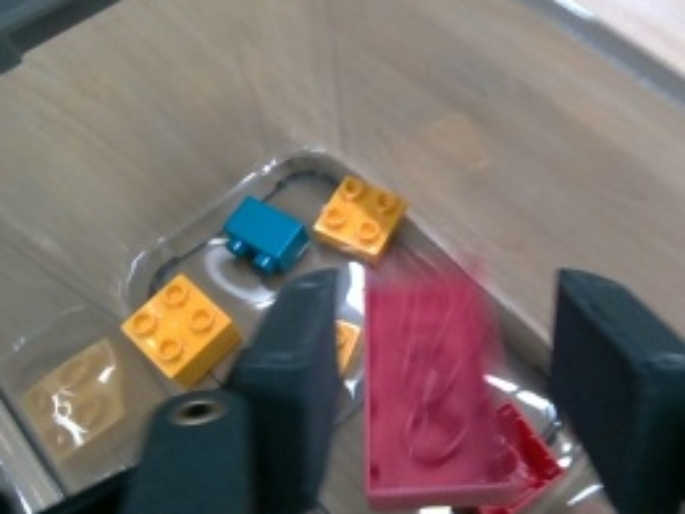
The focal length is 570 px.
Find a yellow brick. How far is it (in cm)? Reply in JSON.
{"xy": [179, 329], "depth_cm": 22.0}
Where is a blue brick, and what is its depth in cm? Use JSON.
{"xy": [269, 237], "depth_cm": 24.5}
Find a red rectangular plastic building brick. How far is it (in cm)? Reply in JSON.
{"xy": [539, 470], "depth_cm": 19.9}
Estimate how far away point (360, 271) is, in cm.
25.7
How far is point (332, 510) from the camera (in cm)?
21.4
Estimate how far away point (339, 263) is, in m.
0.259
